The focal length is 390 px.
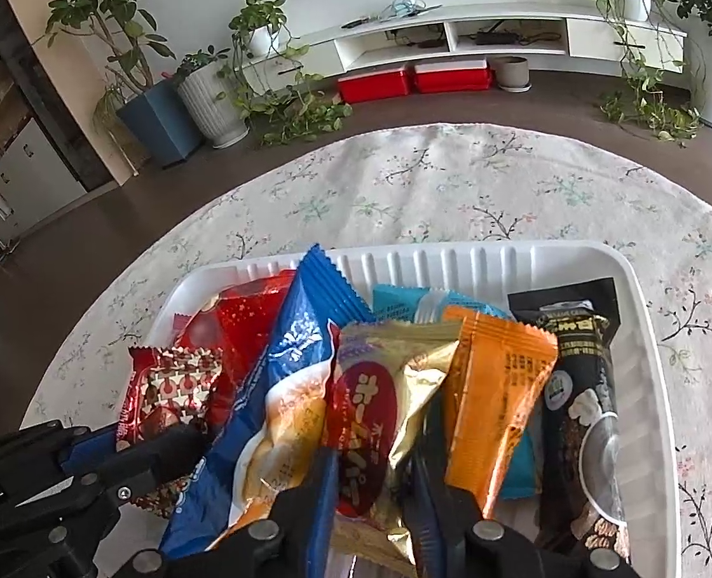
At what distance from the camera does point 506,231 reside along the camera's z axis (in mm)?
236

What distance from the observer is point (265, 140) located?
1.790m

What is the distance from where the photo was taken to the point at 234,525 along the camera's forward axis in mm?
102

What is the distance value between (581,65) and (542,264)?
1936 millimetres

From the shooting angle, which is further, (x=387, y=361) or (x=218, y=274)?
(x=218, y=274)

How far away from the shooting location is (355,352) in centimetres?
12.6

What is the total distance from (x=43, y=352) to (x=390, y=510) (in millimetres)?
2011

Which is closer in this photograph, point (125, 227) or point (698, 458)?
point (698, 458)

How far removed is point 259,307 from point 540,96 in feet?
5.723

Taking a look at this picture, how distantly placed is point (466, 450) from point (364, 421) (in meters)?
0.032

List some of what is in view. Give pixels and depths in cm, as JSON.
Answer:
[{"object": "orange packet", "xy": [492, 401], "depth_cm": 10.5}, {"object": "white ribbed tray", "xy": [651, 363], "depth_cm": 11.9}, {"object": "black wrapper", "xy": [581, 401], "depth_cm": 11.3}, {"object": "gold packet", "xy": [378, 414], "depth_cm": 11.0}]

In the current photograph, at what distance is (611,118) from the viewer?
3.940 ft

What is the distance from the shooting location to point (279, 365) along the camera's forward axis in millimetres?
126

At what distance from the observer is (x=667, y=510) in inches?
3.22

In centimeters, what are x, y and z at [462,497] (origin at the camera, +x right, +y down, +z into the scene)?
(2.5, 4.8, 7.9)

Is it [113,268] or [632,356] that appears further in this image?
[113,268]

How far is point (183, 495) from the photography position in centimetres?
10.6

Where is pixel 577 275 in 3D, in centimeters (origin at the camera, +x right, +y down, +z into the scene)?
(11.0, -1.0, 17.3)
